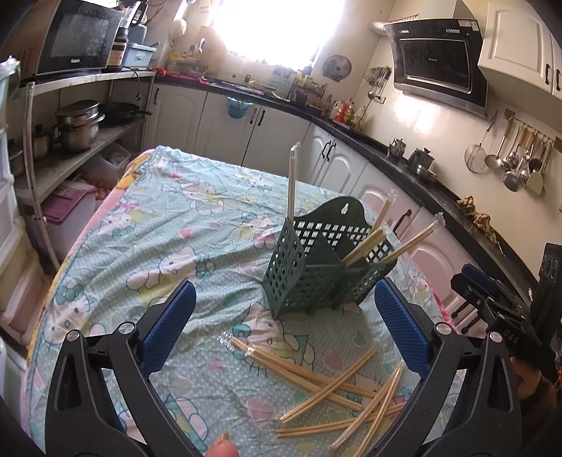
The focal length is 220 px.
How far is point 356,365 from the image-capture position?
10.00 inches

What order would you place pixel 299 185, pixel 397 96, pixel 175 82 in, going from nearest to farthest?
pixel 299 185
pixel 175 82
pixel 397 96

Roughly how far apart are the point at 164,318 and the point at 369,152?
3.356ft

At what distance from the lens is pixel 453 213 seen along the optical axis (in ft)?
1.908

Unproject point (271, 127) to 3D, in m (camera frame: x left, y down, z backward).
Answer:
(0.070, -0.768, -1.548)

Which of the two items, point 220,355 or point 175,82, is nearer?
point 220,355

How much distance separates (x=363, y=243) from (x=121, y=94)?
1.814m

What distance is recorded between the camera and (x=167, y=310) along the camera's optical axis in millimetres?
80

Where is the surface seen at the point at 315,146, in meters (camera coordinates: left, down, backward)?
(-0.245, -0.581, -1.482)

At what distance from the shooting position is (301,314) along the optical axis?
309 millimetres

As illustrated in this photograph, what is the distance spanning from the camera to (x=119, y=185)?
0.379 metres

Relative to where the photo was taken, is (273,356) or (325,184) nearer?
(273,356)

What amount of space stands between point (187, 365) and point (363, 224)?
12.48 inches

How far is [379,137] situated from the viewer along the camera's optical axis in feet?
5.295

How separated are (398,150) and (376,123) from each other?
67.6 centimetres

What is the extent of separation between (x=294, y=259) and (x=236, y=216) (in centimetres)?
22.7

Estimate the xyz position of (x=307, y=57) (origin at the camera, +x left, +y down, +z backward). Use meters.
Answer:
(-0.266, -1.714, -1.717)

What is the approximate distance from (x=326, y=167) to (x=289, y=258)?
1166mm

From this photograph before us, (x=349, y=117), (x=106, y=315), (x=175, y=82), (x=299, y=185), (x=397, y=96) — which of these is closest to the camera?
(x=106, y=315)

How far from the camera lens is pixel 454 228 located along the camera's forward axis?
0.508 metres

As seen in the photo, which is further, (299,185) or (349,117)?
(349,117)

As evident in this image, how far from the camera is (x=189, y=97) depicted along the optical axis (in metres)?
1.262

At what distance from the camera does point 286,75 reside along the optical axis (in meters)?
1.752
